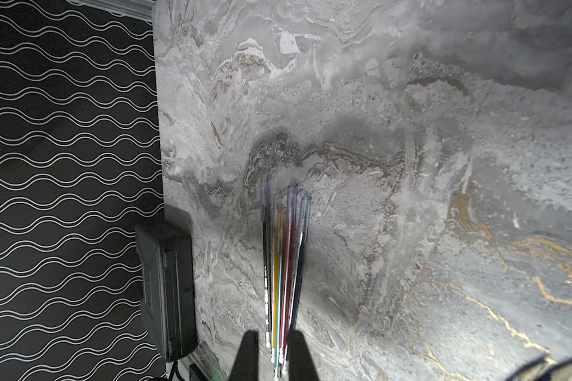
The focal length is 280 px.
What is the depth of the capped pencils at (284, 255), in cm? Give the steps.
Physical size ≈ 22.1 cm
Opposite edges: (280, 378), (287, 187)
Size in the image = √((287 − 280)² + (378 − 187)²) = 191 px
Depth = focal length × physical size / size in the image = 280 × 22.1 / 191 = 32.4 cm
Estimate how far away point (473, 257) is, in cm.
17.3
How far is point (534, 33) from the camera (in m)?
0.145
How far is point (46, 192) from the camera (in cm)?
57.4
